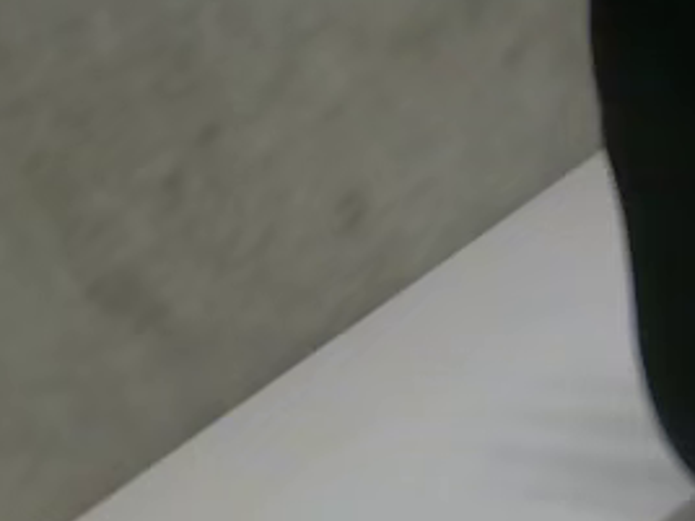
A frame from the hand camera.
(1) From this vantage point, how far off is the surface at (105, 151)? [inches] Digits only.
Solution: 25.3
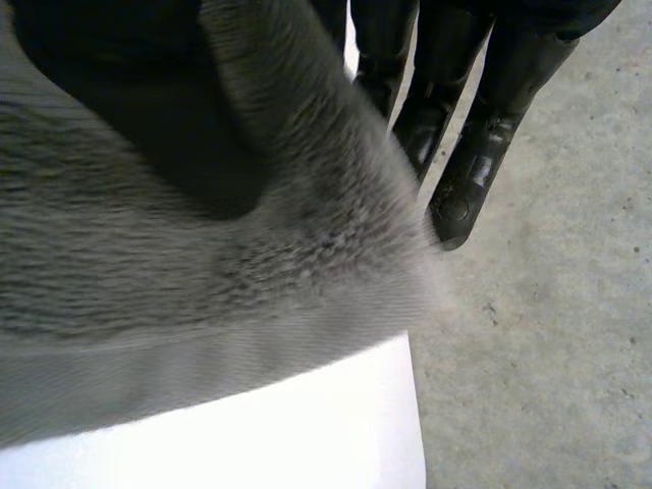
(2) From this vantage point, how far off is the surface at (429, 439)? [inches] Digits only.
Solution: 21.0
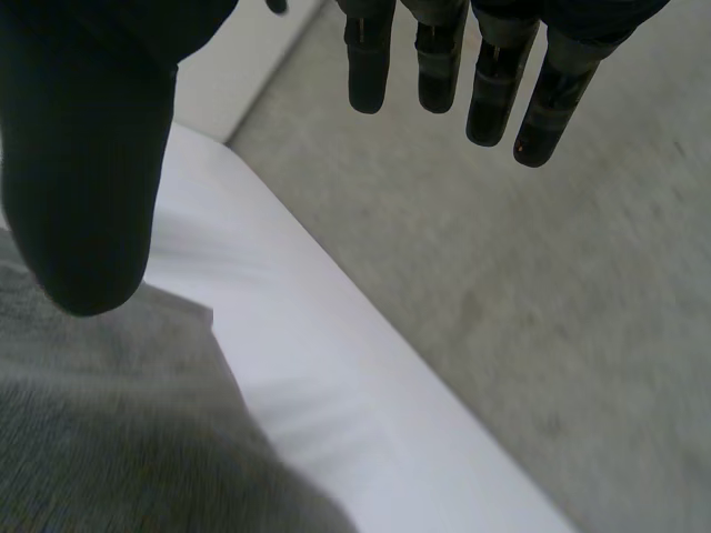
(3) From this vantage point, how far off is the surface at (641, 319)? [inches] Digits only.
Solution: 20.7
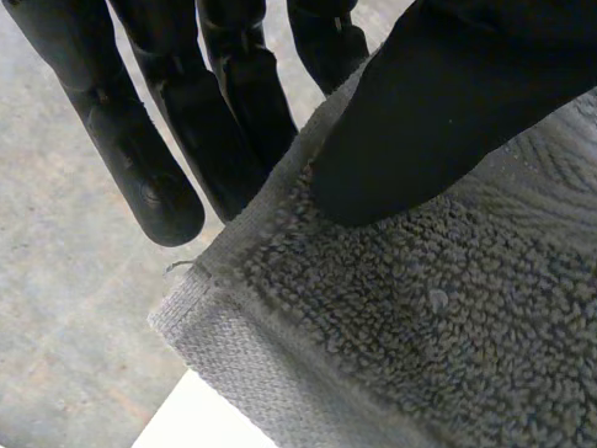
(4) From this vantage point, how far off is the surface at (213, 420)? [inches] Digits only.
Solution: 15.2
